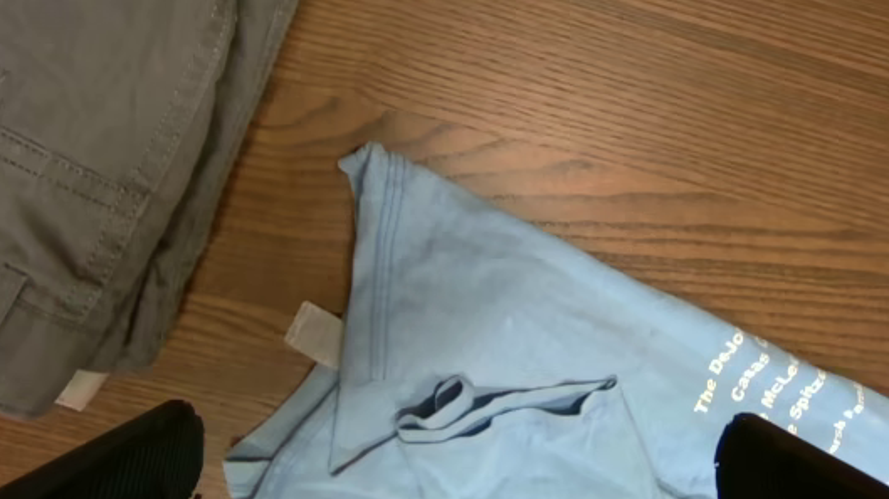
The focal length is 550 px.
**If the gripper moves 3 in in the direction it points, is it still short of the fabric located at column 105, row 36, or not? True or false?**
True.

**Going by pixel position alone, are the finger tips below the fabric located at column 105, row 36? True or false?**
True.

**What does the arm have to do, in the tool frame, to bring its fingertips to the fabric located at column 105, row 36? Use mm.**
It's 131 mm left, 52 mm up and 139 mm forward.

